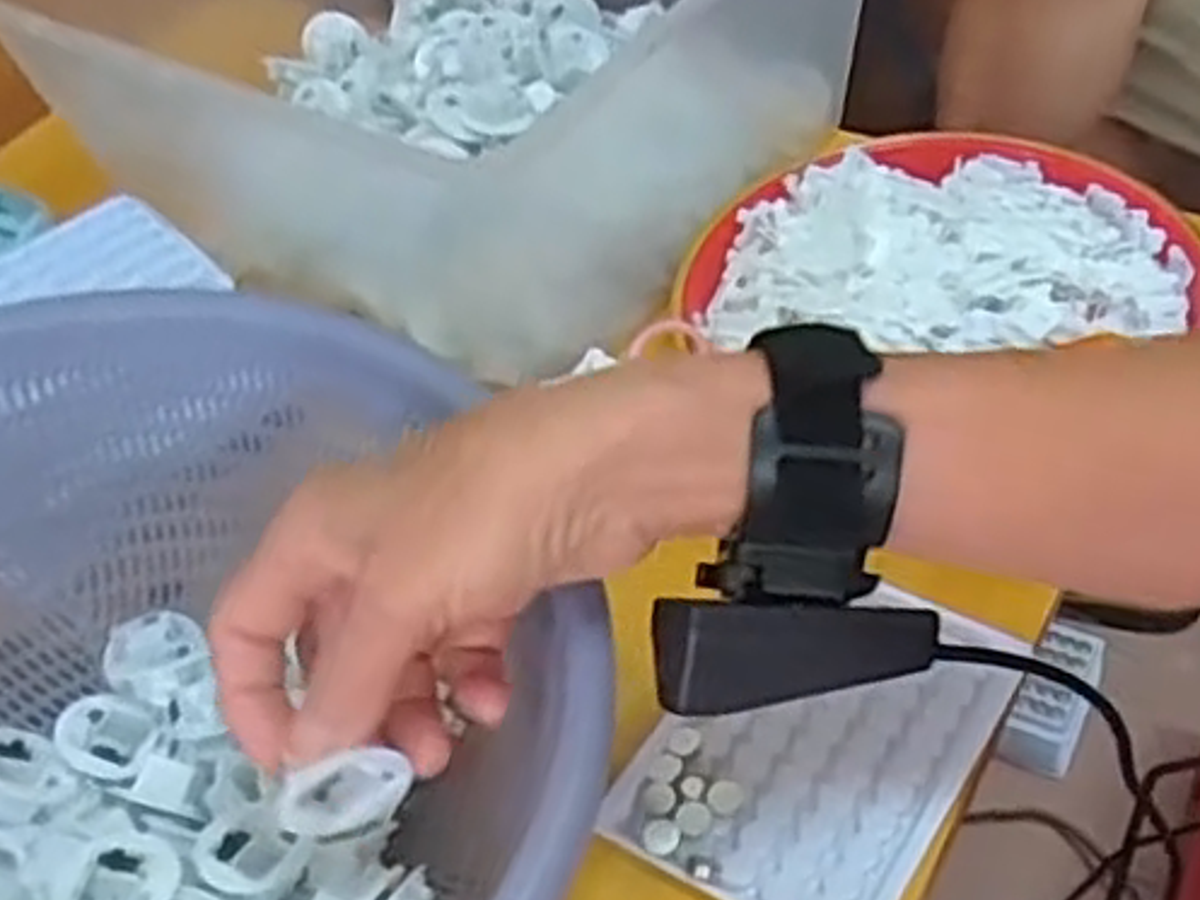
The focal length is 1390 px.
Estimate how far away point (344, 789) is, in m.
0.34
